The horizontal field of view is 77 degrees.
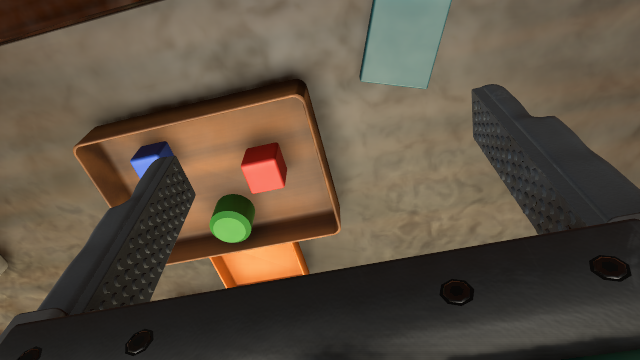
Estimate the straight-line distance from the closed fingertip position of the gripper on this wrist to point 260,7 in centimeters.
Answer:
23.0

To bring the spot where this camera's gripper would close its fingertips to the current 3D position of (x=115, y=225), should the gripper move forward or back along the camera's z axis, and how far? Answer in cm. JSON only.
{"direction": "back", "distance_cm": 3.2}

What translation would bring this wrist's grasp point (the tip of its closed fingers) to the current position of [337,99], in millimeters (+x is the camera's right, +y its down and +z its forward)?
(16, -63, 227)

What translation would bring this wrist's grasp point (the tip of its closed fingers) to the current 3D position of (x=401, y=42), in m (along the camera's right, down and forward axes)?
(0.068, -0.103, 0.186)

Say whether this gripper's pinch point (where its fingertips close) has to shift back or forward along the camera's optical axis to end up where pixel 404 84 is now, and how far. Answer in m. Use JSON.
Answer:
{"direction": "forward", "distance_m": 0.206}

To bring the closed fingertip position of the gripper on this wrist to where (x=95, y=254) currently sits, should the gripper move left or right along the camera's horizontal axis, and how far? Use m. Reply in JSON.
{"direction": "left", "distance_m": 0.063}

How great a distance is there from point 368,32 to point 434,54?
0.060m

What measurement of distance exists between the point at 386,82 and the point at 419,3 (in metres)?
0.069

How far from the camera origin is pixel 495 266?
0.197ft

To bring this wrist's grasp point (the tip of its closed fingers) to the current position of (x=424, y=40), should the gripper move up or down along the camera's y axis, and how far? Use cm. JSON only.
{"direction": "up", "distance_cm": 10.5}

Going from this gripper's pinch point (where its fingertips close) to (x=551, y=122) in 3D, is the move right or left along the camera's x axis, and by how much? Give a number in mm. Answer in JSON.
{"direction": "right", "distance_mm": 62}

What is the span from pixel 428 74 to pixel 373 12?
0.073 meters

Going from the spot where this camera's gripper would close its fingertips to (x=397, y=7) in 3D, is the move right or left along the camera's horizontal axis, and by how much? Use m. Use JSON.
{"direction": "right", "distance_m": 0.062}

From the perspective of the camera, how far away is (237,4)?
33.3 cm

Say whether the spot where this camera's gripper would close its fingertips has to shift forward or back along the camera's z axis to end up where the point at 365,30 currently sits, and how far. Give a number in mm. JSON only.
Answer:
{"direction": "forward", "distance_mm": 192}

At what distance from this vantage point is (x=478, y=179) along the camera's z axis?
1.406ft

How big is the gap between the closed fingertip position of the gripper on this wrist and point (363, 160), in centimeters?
26.8

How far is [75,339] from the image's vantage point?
69 millimetres

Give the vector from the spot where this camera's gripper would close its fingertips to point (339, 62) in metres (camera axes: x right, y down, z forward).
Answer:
(0.017, -0.093, 0.207)

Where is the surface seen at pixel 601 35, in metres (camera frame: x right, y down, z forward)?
(0.243, -0.125, 0.345)
